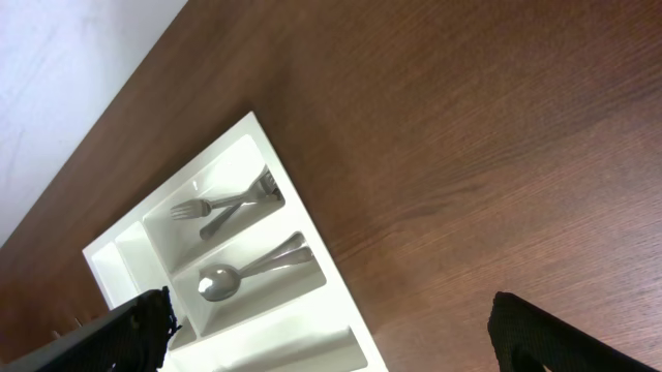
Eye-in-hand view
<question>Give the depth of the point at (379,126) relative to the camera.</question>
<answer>Roughly 15.1 inches from the viewpoint.</answer>
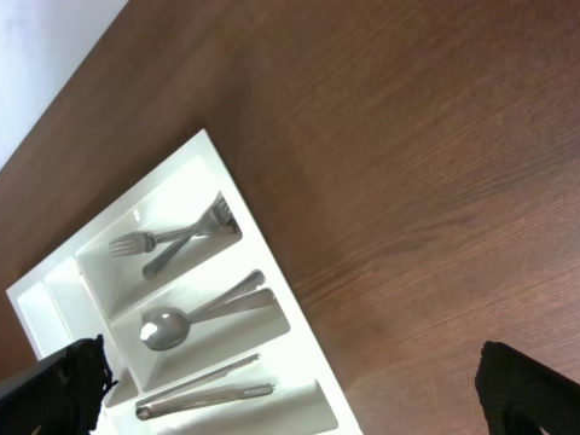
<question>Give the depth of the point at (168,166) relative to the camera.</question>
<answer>Roughly 16.3 inches from the viewpoint.</answer>
